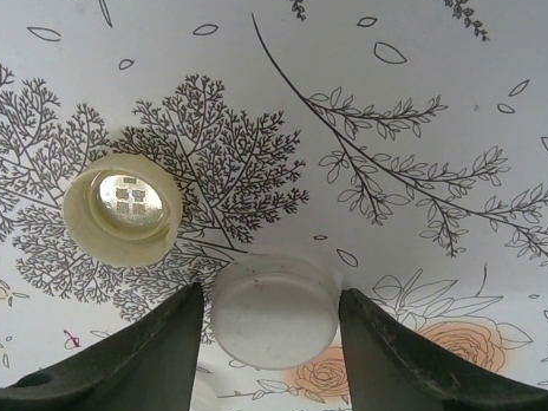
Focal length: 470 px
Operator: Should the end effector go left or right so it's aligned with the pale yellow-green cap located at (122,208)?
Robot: Should be left.
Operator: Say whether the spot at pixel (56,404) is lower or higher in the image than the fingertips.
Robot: In the image, the spot at pixel (56,404) appears lower than the fingertips.
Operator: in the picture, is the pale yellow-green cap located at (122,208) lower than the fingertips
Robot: No.
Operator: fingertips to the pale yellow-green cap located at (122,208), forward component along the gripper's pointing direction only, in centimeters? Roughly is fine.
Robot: It's 1cm.
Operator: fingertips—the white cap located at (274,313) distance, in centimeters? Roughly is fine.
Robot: Distance is 1cm.
